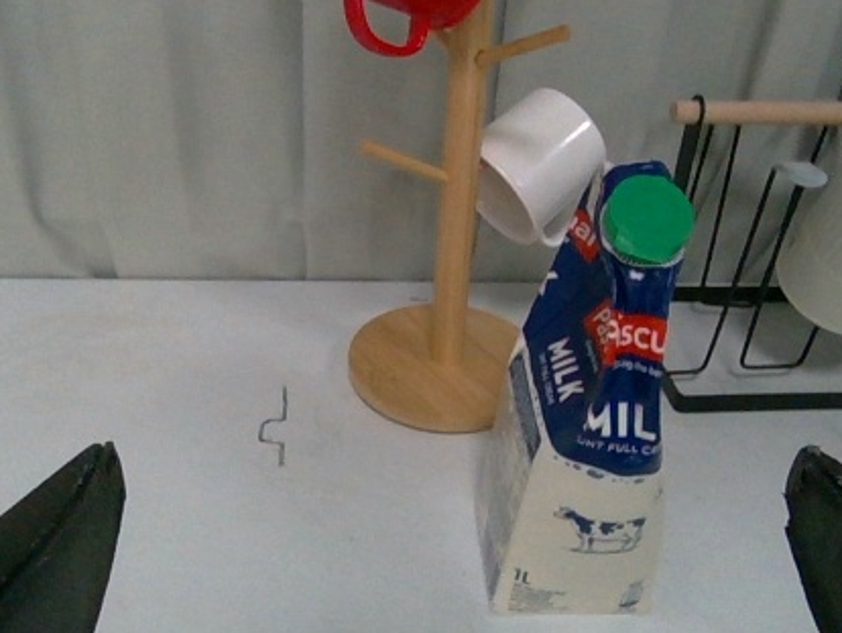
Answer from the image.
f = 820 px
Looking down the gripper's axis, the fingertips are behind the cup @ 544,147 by 0.36 m.
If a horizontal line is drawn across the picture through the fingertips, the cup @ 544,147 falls above it.
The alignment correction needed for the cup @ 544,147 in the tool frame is 0.09 m to the right and 0.09 m down.
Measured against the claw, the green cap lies right.
